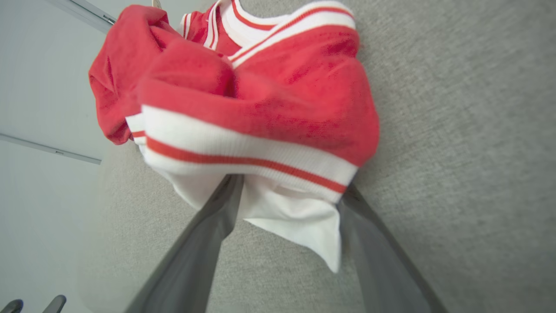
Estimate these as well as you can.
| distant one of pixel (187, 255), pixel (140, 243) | Pixel (140, 243) |
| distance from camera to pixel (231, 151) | 2.7 inches |
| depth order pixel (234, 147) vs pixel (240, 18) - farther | Pixel (240, 18) |
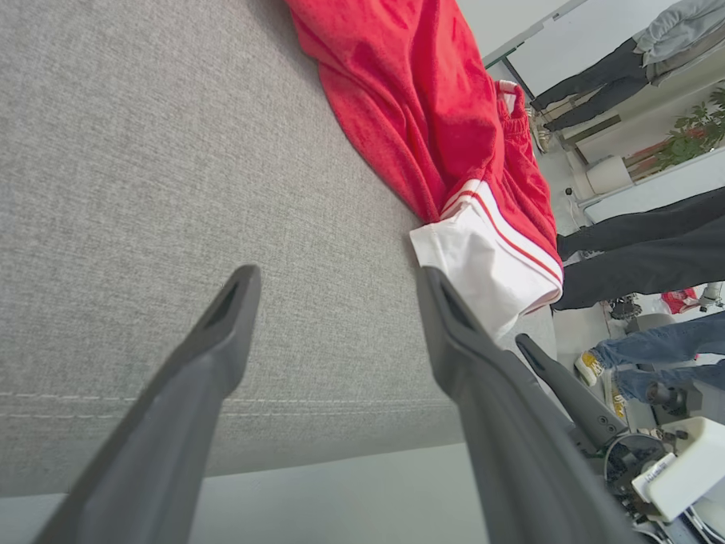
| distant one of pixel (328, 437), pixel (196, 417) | Pixel (328, 437) |
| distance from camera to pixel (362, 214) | 8.9 inches |
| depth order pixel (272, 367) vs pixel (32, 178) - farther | Pixel (272, 367) |
